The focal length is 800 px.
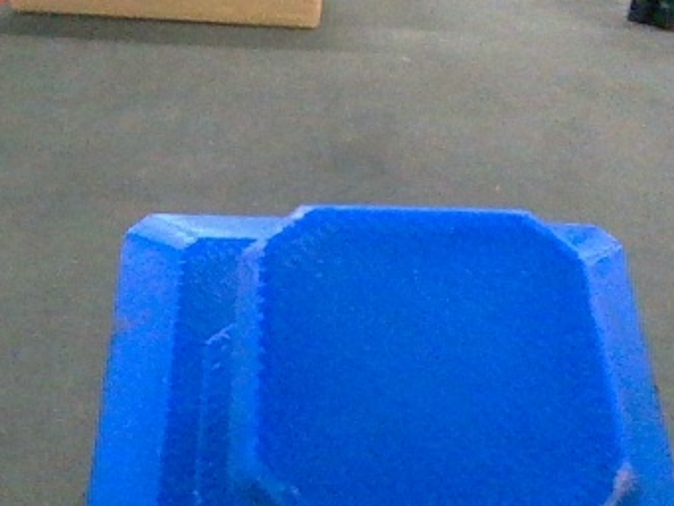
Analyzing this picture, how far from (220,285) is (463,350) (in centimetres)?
2.1

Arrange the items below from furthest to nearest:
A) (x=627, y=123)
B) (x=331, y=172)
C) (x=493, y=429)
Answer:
(x=627, y=123) > (x=331, y=172) > (x=493, y=429)

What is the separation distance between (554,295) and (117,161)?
0.696 metres

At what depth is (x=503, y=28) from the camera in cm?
127.0

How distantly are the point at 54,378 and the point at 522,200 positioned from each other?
43.4 centimetres

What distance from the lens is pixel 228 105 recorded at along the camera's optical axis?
0.876m

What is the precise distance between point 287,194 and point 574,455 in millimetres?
626

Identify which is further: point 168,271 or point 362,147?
point 362,147

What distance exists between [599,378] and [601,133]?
0.864m

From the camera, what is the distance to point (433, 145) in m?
0.814

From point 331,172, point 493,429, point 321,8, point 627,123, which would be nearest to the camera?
point 493,429

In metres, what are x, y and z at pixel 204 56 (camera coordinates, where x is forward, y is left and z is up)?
(1.034, 0.172, 0.254)

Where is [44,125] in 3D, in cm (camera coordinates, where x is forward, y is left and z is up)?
(78.8, 29.3, 12.8)

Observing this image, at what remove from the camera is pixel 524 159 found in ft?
2.619

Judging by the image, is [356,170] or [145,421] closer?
[145,421]

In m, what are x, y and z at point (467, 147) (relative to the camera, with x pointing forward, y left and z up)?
(0.814, -0.129, 0.105)

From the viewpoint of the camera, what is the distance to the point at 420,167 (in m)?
0.759

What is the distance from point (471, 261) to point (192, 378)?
0.026m

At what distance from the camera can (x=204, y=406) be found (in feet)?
0.211

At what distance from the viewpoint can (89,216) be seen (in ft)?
2.045

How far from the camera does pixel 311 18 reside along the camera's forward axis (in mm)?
1180

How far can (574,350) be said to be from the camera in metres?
0.066

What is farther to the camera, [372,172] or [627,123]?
[627,123]
